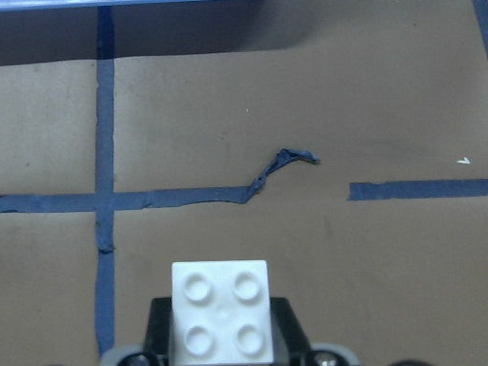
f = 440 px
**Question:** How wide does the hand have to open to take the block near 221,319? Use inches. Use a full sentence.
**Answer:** From the image, the width of the block near 221,319 is estimated at 1.2 in.

